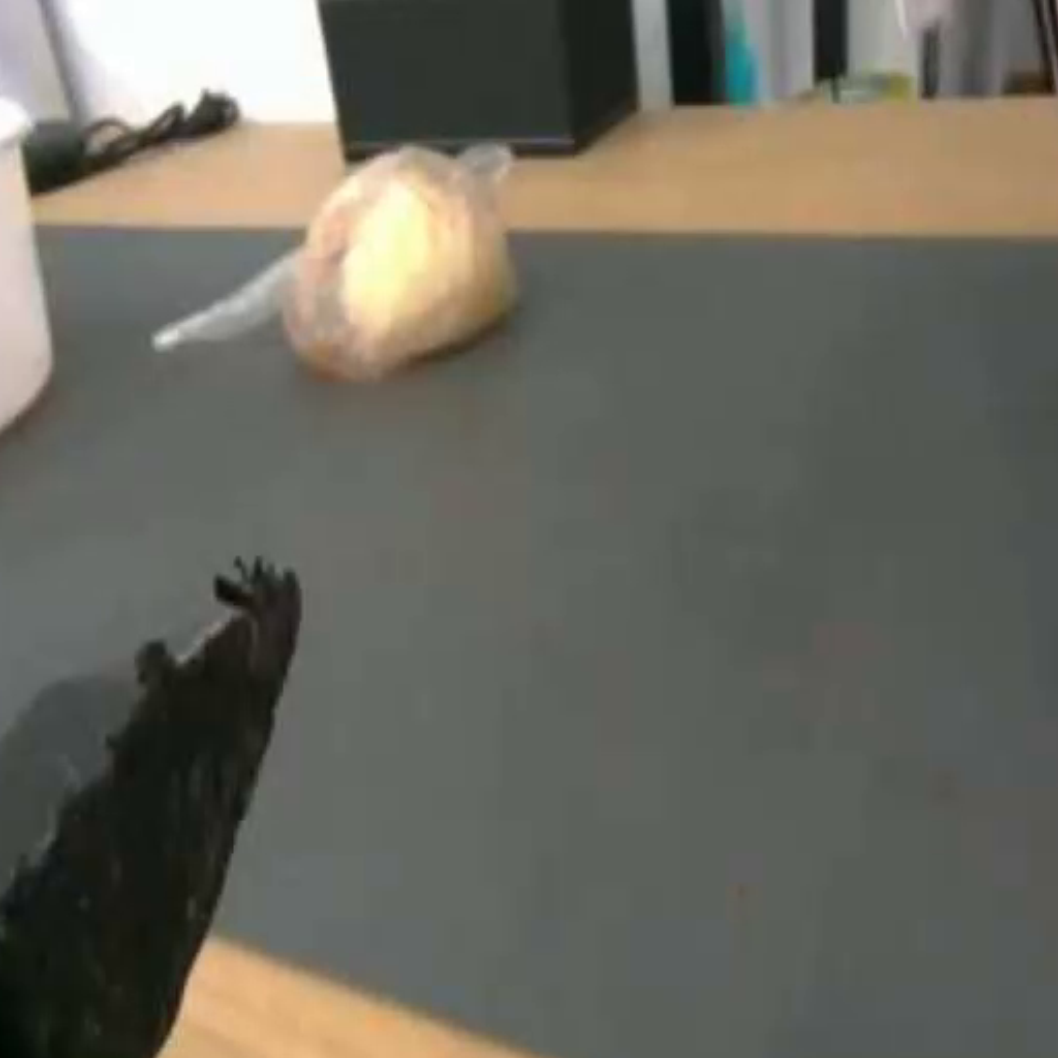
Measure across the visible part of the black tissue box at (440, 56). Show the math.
Physical size ≈ 22.9 cm
Edge pixels: (330, 66), (632, 40)
Apparent size = √((632 - 330)² + (66 - 40)²) = 303 px
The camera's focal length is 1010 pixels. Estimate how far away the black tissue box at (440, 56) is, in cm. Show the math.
Distance from the camera = focal length × physical size / apparent size = 1010 × 22.9 / 303 = 76.3 cm
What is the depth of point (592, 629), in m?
0.298
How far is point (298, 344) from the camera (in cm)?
43.7
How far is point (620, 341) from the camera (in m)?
0.447
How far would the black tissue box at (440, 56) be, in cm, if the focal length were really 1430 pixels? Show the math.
Distance from the camera = focal length × physical size / apparent size = 1430 × 22.9 / 303 = 108.1 cm
